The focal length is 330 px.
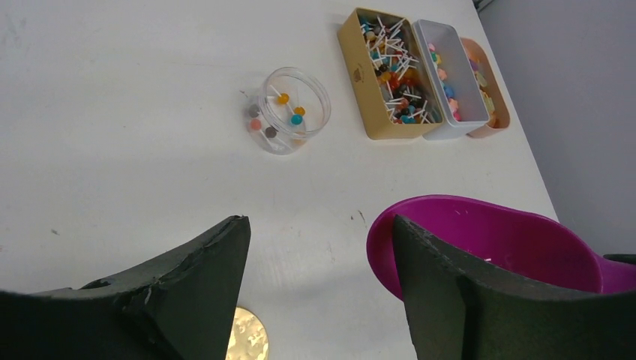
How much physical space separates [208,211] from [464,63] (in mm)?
490

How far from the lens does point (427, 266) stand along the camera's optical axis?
0.097 metres

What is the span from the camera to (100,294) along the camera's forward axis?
0.198 feet

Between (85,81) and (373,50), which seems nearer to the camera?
(85,81)

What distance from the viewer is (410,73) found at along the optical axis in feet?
1.751

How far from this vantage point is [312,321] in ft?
1.165

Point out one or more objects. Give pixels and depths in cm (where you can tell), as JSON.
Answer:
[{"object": "clear round jar", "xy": [289, 109]}, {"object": "round gold lid", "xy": [247, 337], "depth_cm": 31.2}]

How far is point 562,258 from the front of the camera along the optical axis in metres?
0.163

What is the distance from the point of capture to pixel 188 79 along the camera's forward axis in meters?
0.369

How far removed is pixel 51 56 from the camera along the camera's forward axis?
308 millimetres

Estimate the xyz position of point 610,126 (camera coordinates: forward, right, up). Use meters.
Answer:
(0.637, 0.572, 0.112)

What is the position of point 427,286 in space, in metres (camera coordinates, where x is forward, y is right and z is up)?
(0.097, 0.031, -0.031)

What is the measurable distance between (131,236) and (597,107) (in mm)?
838

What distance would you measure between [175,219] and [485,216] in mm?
276

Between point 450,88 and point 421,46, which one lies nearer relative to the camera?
point 421,46

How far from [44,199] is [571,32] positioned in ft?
3.028

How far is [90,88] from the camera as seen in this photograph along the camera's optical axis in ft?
1.039

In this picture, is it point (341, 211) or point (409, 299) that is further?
point (341, 211)
